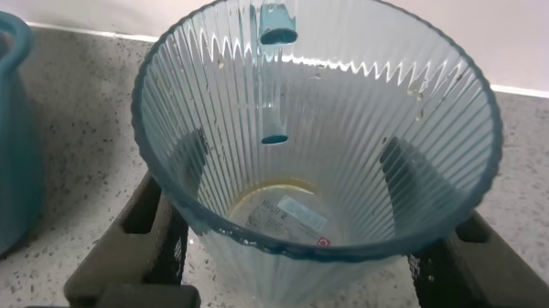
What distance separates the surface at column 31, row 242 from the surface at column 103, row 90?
12.3 cm
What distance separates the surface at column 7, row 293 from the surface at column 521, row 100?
38.2 cm
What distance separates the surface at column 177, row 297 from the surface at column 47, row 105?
24.0 cm
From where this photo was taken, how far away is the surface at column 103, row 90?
23.7 cm
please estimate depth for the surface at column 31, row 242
17.6 cm
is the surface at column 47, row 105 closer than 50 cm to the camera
Yes
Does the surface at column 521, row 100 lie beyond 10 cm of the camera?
Yes
